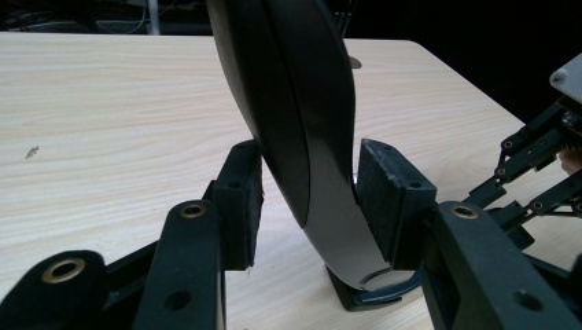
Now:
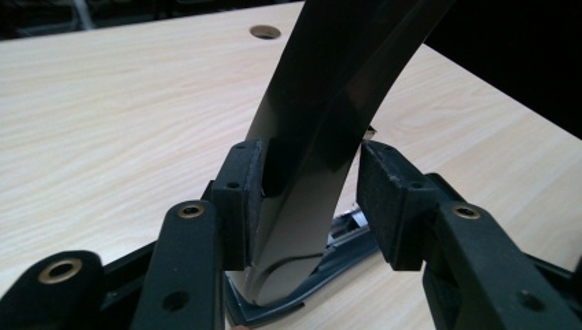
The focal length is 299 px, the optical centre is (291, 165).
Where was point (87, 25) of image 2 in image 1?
[154, 26]
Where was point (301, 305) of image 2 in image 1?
[399, 299]
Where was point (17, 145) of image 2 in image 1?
[159, 122]
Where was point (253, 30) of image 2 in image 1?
hidden
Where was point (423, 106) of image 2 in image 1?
[489, 150]
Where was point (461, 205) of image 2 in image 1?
on the gripper
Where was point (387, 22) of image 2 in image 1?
moved
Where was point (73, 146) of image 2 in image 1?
[202, 131]
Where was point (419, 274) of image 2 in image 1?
hidden
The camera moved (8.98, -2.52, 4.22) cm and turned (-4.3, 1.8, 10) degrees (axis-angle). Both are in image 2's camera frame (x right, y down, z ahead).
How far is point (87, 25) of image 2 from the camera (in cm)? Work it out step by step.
Same point in image 1: (154, 26)
Lens distortion: small
Corrected for the turn = (154, 26) rotated by (4.3, -1.8, -10) degrees = (112, 24)
Parallax in x = 112 - 87 = 25 px
Pixels from centre = 112 - 291 = -179 px
Depth = (focal length · move right - pixels from centre · move ahead) / parallax = (299 · 8.98 - (-179) · 4.22) / 25 = (2685.02 - (-755.38)) / 25 = 3440.4 / 25 = 137.6 cm
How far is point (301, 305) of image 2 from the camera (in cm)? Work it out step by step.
Same point in image 1: (399, 299)
Lens distortion: small
Corrected for the turn = (399, 299) rotated by (4.3, -1.8, -10) degrees = (405, 253)
Parallax in x = 405 - 301 = 104 px
Pixels from centre = 405 - 291 = 114 px
Depth = (focal length · move right - pixels from centre · move ahead) / parallax = (299 · 8.98 - 114 · 4.22) / 104 = (2685.02 - 481.08) / 104 = 2203.94 / 104 = 21.2 cm
